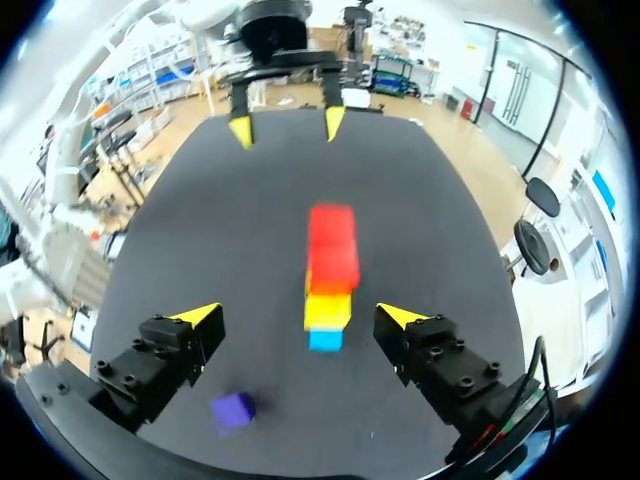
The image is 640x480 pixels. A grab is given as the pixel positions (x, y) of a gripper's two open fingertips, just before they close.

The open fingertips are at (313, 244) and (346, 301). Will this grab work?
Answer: No

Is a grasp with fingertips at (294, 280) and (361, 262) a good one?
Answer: Yes

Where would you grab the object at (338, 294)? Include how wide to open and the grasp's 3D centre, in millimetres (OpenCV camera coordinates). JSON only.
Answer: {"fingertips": [[293, 272], [362, 273]], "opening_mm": 52, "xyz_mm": [16, 30, 154]}

